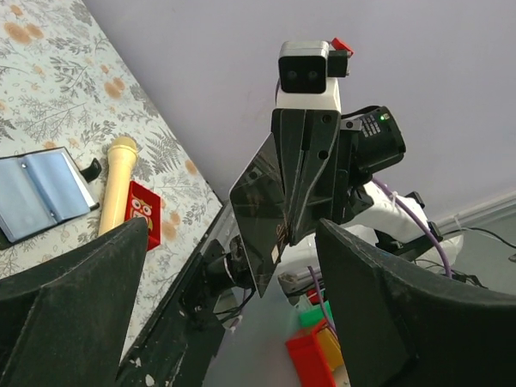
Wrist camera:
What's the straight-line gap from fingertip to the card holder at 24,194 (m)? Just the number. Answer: 0.356
